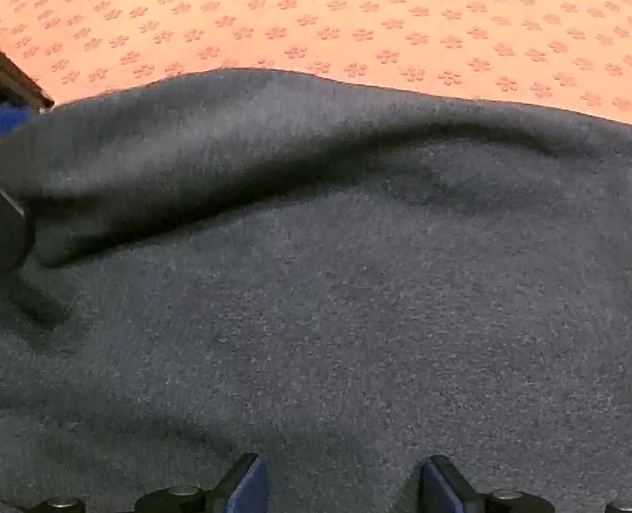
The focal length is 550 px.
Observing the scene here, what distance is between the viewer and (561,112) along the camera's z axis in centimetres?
20.6

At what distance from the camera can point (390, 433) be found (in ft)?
0.477

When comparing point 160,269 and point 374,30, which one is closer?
point 160,269

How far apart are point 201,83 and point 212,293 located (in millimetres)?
78

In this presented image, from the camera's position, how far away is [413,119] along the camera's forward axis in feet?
0.647

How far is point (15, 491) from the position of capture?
139 millimetres

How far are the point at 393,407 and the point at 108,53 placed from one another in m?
0.252

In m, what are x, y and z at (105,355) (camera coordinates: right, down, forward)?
(-0.063, 0.028, 0.157)

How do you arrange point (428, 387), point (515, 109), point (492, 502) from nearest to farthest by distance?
point (492, 502) < point (428, 387) < point (515, 109)

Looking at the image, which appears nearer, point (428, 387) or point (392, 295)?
point (428, 387)

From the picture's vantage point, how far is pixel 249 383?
15.4 centimetres

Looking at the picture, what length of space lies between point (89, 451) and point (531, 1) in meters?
0.338

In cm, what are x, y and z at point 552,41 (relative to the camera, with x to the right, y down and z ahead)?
(13.2, -12.8, 28.5)

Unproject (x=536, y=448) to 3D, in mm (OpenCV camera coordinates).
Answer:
(64, 54, 146)

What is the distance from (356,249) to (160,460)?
93 millimetres

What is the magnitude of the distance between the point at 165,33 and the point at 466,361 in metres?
0.246

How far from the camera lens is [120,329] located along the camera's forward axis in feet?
0.536

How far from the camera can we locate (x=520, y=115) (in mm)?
203

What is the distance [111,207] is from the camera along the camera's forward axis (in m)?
0.184

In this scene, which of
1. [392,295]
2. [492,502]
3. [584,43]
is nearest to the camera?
[492,502]

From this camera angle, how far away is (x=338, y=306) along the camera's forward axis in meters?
0.177

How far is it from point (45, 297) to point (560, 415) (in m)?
0.173

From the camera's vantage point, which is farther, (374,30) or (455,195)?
(374,30)
